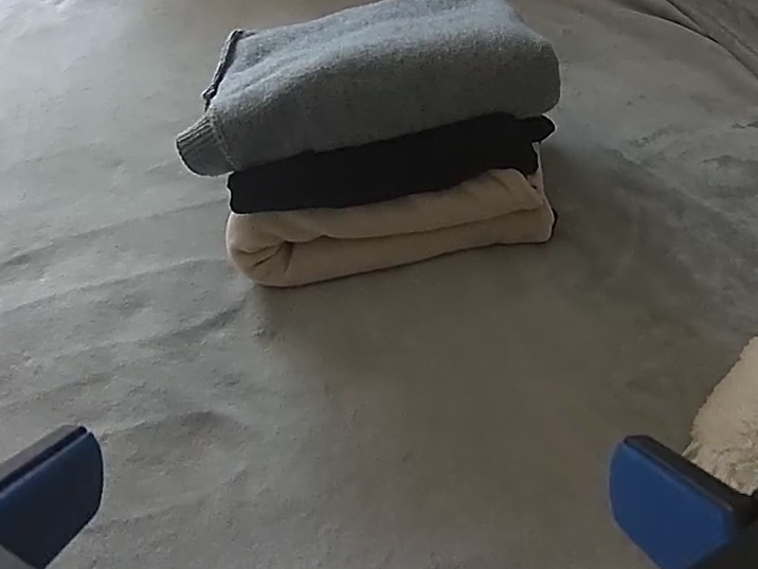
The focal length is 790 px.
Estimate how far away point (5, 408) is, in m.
0.442
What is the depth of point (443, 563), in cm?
33.2
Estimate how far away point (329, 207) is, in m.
0.439
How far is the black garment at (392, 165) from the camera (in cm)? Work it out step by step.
Actual size ≈ 17.7 cm
Endpoints: (231, 196), (544, 138)
Apparent size = √((544 − 231)² + (196 − 138)²) = 318 px
Depth = focal length × actual size ÷ apparent size = 790 × 17.7 ÷ 318 = 44.0 cm
